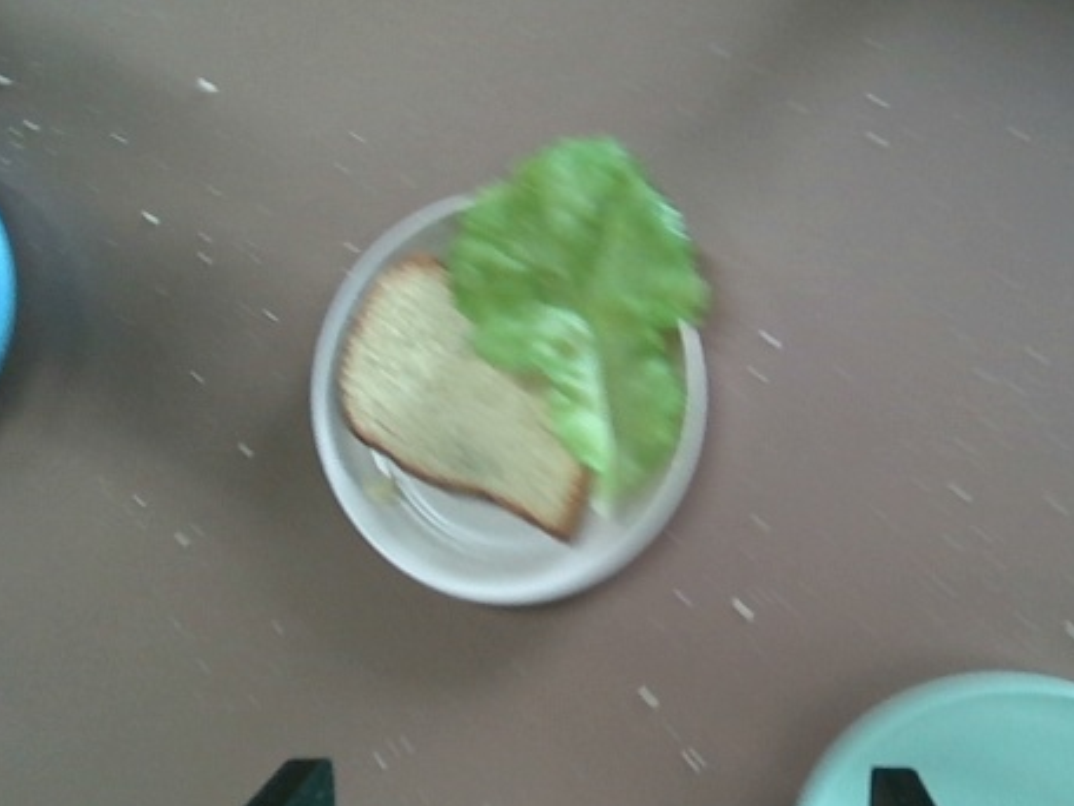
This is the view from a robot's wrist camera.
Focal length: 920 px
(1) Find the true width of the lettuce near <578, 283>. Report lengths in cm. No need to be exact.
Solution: 14 cm
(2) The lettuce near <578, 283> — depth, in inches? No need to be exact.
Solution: 17 in
